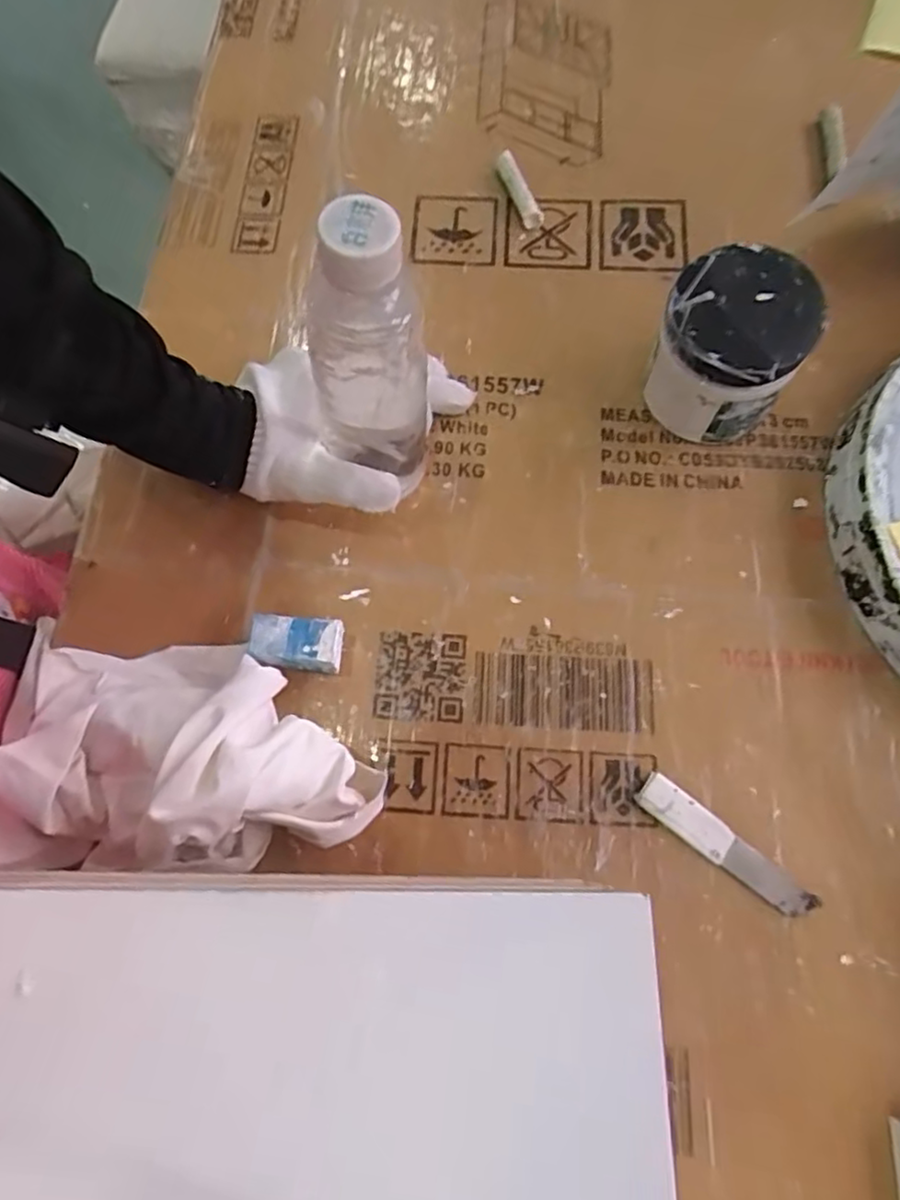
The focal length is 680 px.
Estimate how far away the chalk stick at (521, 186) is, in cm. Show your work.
Opposite edges: (500, 154), (537, 229)
Actual size ≈ 6.0 cm
Apparent size = √((537 − 500)² + (229 − 154)²) = 84 px
Distance from the camera = focal length × actual size / apparent size = 680 × 6.0 / 84 = 48.6 cm
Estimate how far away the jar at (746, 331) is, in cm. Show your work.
Opposite edges: (732, 243), (732, 442)
Actual size ≈ 11.6 cm
Apparent size = 442 − 243 = 199 px
Distance from the camera = focal length × actual size / apparent size = 680 × 11.6 / 199 = 39.6 cm
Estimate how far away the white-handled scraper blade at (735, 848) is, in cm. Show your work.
Opposite edges: (643, 783), (809, 912)
Actual size ≈ 10.9 cm
Apparent size = √((809 − 643)² + (912 − 783)²) = 210 px
Distance from the camera = focal length × actual size / apparent size = 680 × 10.9 / 210 = 35.3 cm
